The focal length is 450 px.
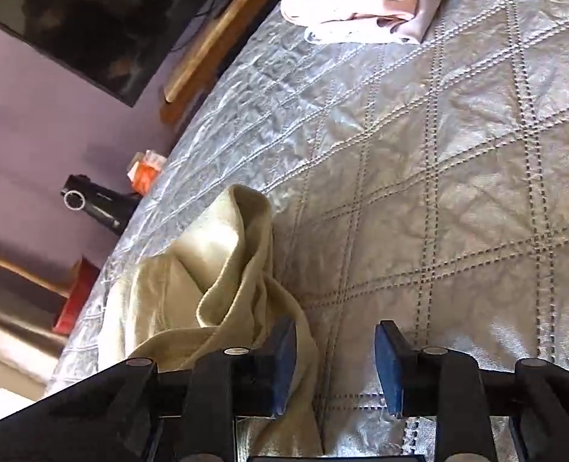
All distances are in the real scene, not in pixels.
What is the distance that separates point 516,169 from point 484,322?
61 mm

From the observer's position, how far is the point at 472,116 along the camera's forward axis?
7.38 inches

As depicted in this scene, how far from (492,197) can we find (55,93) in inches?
59.24

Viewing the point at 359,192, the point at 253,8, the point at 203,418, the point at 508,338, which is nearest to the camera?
the point at 203,418

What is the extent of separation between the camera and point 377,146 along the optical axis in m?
0.24

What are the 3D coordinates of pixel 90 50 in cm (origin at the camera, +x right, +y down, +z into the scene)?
(-53.4, -47.8, 106.9)

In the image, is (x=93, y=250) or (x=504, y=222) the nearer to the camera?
(x=504, y=222)

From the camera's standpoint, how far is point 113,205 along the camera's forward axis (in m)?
1.34

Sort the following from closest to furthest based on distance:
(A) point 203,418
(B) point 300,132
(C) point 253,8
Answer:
(A) point 203,418, (B) point 300,132, (C) point 253,8

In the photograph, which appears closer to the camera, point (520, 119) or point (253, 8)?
point (520, 119)

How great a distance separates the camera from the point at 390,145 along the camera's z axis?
23.1 centimetres

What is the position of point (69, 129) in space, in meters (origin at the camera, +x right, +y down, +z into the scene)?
(-0.741, -0.338, 1.390)

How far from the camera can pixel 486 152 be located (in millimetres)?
174

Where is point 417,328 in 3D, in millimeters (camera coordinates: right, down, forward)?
(50, 37, 162)

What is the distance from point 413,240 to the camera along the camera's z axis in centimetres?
18.6

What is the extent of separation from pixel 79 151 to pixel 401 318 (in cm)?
150.2

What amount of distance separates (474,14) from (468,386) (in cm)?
22.5

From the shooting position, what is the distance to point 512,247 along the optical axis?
143 millimetres

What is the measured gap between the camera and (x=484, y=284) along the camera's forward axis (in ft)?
0.48

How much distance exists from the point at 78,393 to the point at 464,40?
0.786 feet

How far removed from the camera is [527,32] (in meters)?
0.18

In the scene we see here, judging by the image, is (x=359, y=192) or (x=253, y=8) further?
(x=253, y=8)

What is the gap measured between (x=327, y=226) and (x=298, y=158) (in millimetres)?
83
